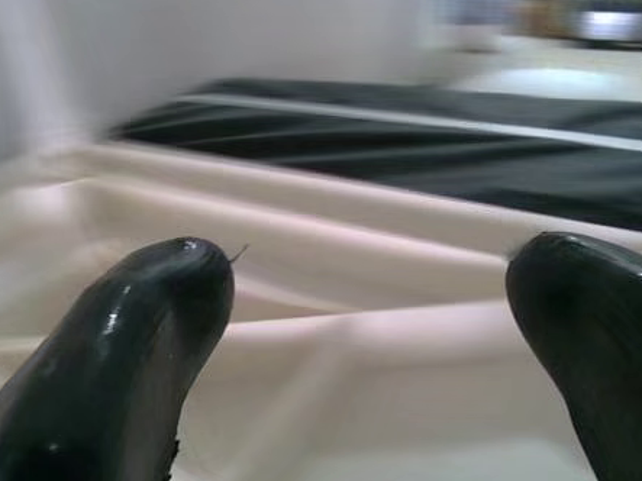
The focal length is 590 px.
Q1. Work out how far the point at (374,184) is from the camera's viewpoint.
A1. Looks like 43 cm.

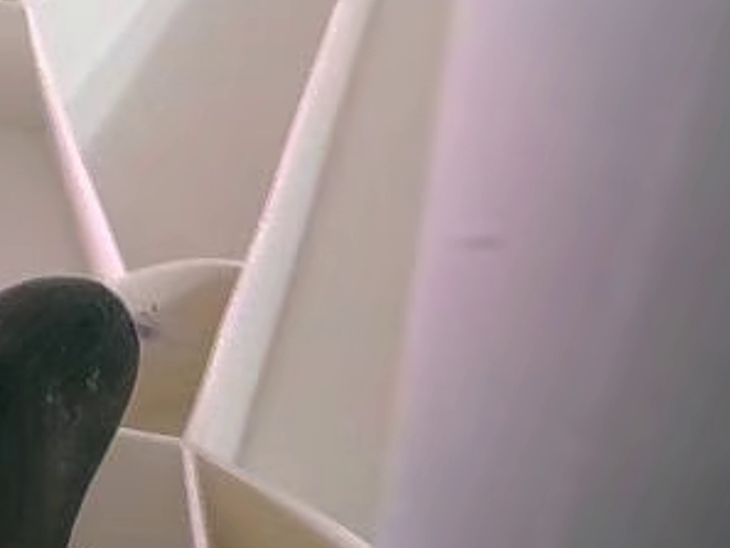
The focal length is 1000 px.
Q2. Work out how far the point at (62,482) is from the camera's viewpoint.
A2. Looks like 8 cm.

